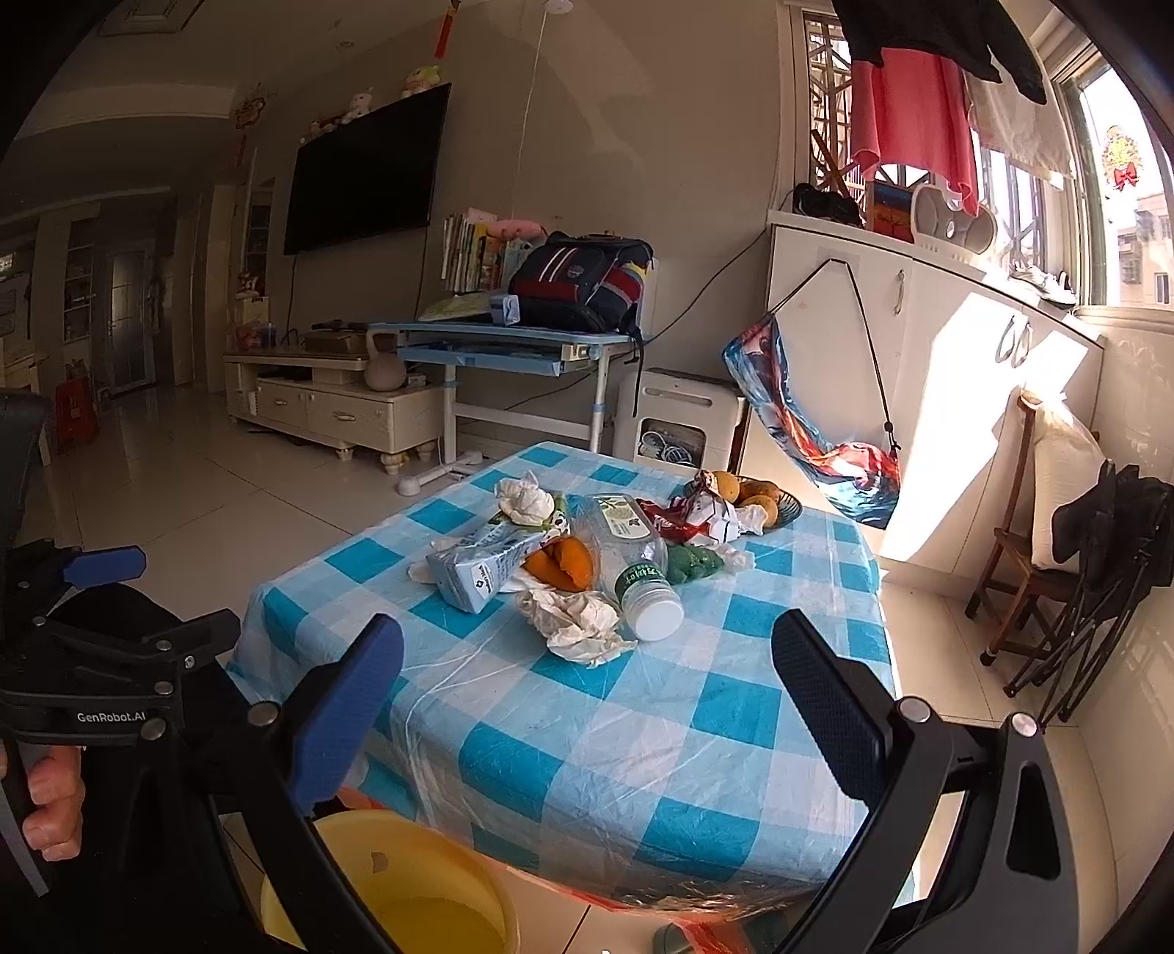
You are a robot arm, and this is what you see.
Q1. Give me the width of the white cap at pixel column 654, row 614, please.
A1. Approx. 3.9 centimetres.

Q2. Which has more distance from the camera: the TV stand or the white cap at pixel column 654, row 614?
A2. The TV stand.

